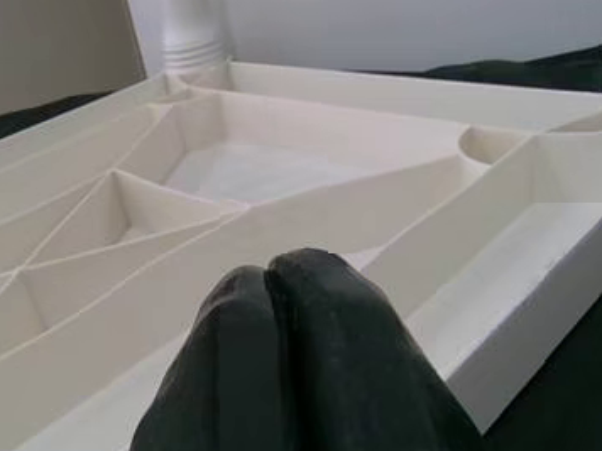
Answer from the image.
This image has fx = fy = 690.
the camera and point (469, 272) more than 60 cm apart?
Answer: Nope.
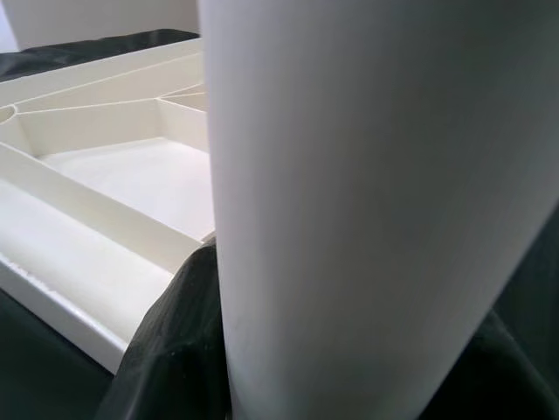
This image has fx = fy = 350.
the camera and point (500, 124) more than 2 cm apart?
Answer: Yep.
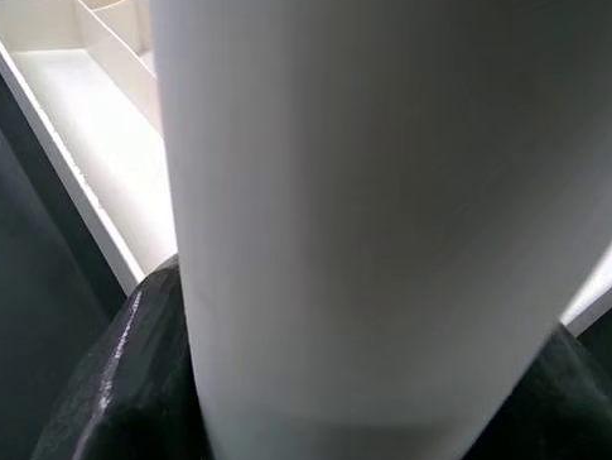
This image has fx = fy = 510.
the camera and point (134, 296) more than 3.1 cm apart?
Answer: Yep.
